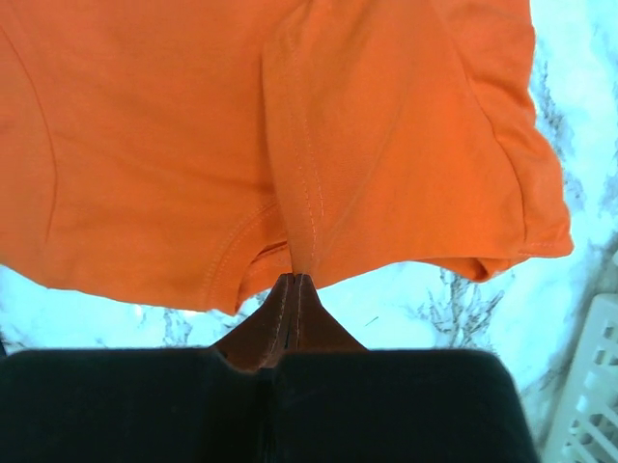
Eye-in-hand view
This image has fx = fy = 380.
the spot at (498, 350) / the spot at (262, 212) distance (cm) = 22.7
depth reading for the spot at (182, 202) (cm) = 23.9
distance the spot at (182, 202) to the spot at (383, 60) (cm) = 14.8
